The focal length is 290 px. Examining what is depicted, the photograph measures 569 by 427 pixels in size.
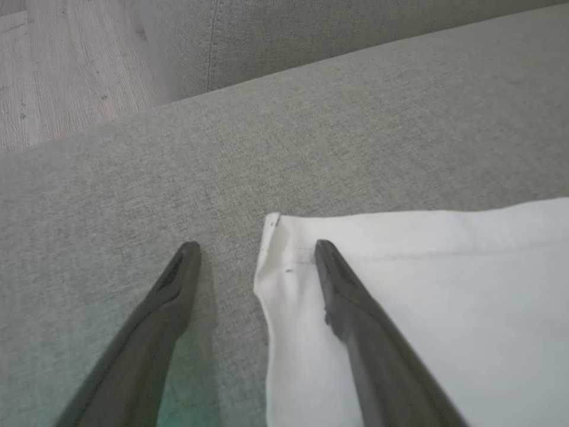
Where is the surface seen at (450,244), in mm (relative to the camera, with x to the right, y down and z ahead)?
(59, 11, 109)

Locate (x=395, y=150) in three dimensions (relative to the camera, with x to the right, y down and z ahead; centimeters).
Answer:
(4.7, -2.7, 13.0)

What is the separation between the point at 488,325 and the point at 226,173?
0.106m

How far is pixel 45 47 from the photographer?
1.898 ft

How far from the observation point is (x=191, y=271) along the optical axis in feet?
0.281

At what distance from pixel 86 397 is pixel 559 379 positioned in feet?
0.417

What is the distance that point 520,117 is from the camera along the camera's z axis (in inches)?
5.74

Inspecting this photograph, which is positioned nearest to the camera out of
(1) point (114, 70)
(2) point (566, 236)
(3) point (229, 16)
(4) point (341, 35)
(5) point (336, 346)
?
(5) point (336, 346)

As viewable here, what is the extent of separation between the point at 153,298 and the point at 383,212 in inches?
3.38

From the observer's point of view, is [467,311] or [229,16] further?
[229,16]

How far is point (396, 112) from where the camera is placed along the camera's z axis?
14.1 centimetres

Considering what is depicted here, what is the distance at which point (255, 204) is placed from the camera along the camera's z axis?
11.1cm

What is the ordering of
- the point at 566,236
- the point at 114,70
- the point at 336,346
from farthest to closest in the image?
the point at 114,70 → the point at 566,236 → the point at 336,346

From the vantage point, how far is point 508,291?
4.01 inches

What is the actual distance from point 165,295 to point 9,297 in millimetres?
64

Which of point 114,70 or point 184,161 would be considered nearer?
point 184,161

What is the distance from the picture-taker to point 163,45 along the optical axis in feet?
0.976

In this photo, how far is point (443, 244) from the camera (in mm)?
109

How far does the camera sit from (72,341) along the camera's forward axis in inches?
3.25

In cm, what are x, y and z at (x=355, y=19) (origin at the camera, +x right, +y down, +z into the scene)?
(6.3, -17.4, 27.0)

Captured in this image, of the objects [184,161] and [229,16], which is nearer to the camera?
[184,161]

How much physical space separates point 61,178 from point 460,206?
0.531ft

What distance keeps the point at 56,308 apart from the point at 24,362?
1.8cm
